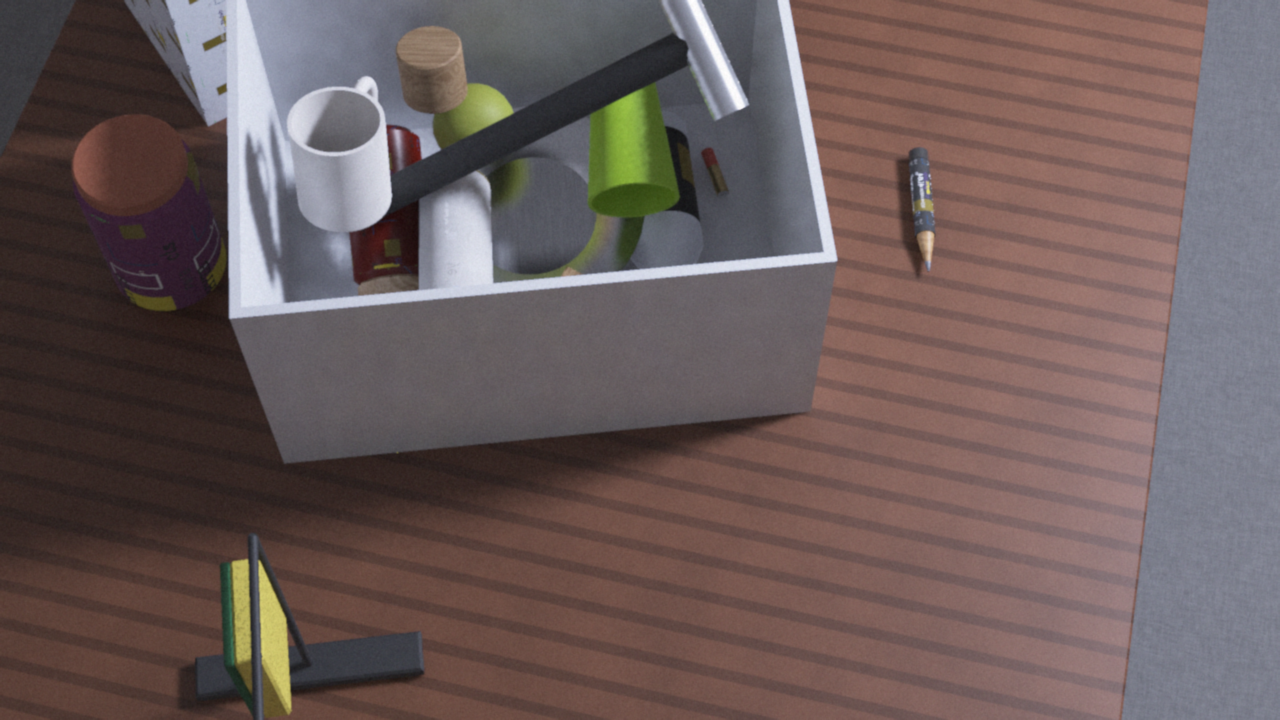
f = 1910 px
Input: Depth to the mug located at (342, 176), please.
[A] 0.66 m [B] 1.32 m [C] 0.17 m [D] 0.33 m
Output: [B]
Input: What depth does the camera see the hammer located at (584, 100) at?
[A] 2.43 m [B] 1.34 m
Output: [B]
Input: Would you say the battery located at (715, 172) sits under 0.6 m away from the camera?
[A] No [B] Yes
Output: [A]
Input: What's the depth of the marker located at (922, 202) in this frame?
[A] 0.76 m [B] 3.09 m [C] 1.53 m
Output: [C]
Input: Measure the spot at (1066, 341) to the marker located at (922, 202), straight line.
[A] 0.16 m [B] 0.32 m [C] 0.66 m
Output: [A]
